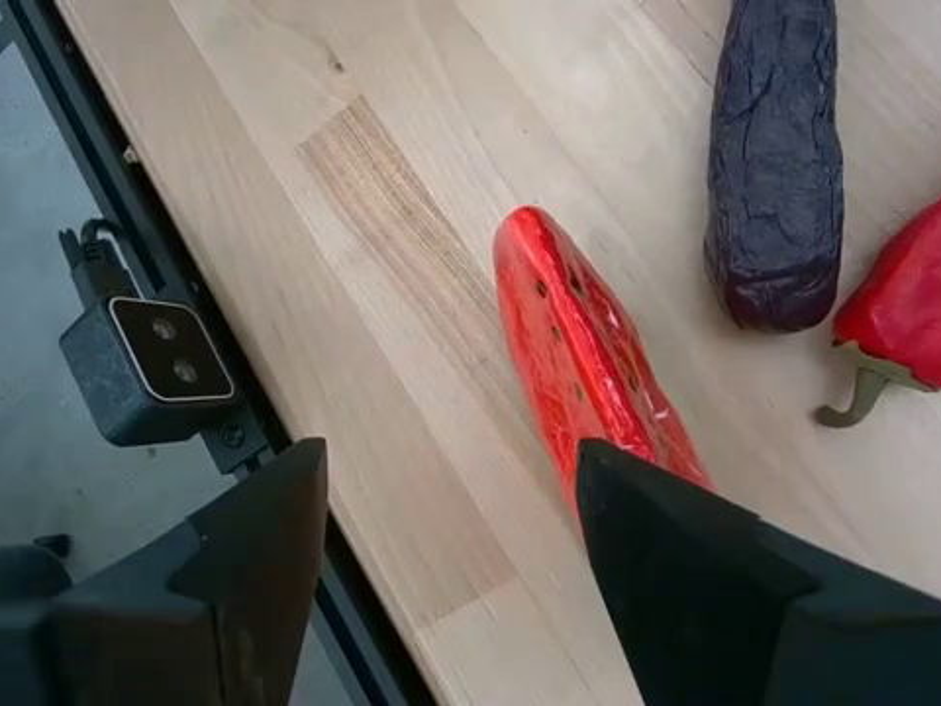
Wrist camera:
Q1. Which way do you shift the gripper sideways to widen the gap between it and the red pepper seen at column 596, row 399? Answer in JSON.
A1. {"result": "left"}

Q2. Tell me if the gripper is on the right or left side of the eggplant as shown in the photo. Answer in JSON.
A2. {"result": "left"}

Q3. Determine whether a 90 mm forward translation of the gripper moves the fingertips beyond the point level with the red pepper. Answer in JSON.
A3. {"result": true}

Q4. To get the red pepper onto the eggplant, is the required image direction down or up? Answer in JSON.
A4. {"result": "up"}

